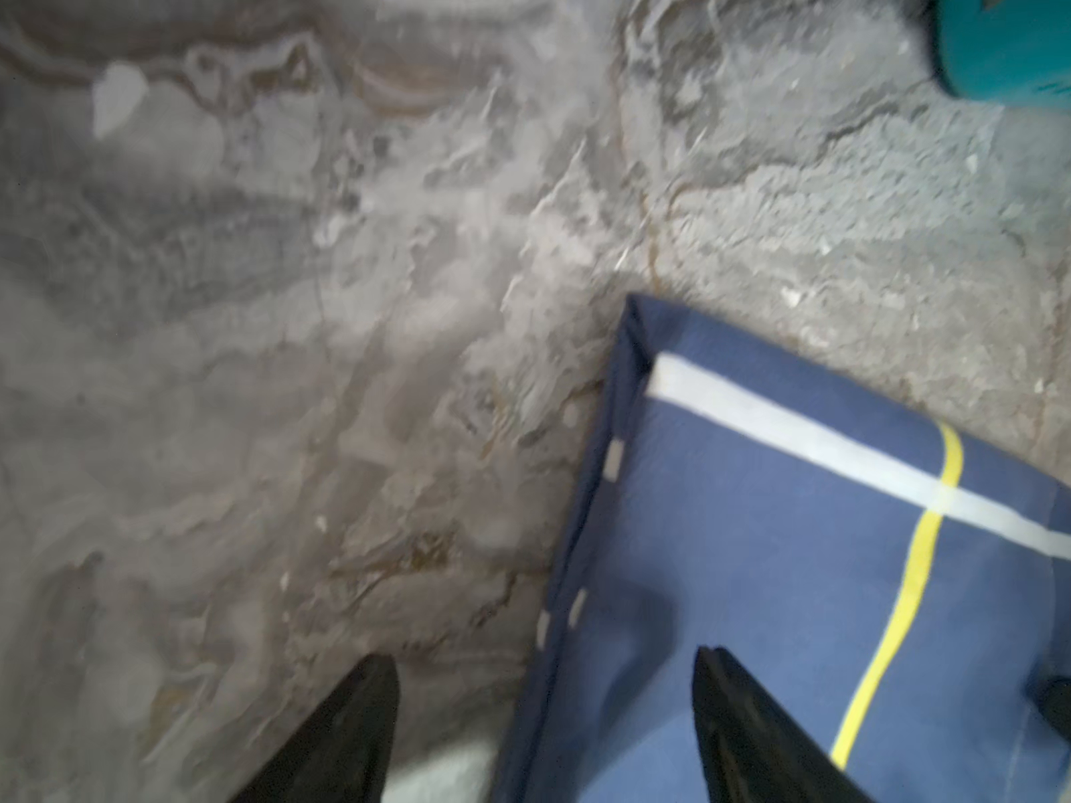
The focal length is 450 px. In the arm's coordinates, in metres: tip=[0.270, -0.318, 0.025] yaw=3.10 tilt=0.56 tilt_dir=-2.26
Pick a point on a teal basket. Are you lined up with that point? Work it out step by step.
Teal basket: at (1067, 54)
Spot straight below the gripper: (533, 640)
Gap right in the picture ≈ 0.132 m
Gap up in the picture ≈ 0.133 m
Picture right, in the arm's axes = (cos(yaw), sin(yaw)) = (cos(3.10), sin(3.10)) = (-0.999, 0.042)
Picture up, in the arm's axes = (-sin(yaw), cos(yaw)) = (-0.042, -0.999)
Move = gap right × picture right + gap up × picture up = 0.132 × (-0.999, 0.042) + 0.133 × (-0.042, -0.999) = (-0.137, -0.127) m
New position = tip + move = (0.270, -0.318) + (-0.137, -0.127) = (0.133, -0.445) m
Length of the move = √((-0.137)² + (-0.127)²) = 0.187 m
Lined up (within 0.02 m)? 0.187 ≥ 0.02, so no
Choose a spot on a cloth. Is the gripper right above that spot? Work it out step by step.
Cloth: at (794, 525)
Spot straight below the gripper: (533, 640)
Gap right in the picture ≈ 0.067 m
Gap up in the picture ≈ 0.021 m
Picture right, in the arm's axes = (cos(yaw), sin(yaw)) = (cos(3.10), sin(3.10)) = (-0.999, 0.042)
Picture up, in the arm's axes = (-sin(yaw), cos(yaw)) = (-0.042, -0.999)
Move = gap right × picture right + gap up × picture up = 0.067 × (-0.999, 0.042) + 0.021 × (-0.042, -0.999) = (-0.068, -0.018) m
New position = tip + move = (0.270, -0.318) + (-0.068, -0.018) = (0.202, -0.336) m
Length of the move = √((-0.068)² + (-0.018)²) = 0.070 m
Lined up (within 0.02 m)? 0.070 ≥ 0.02, so no
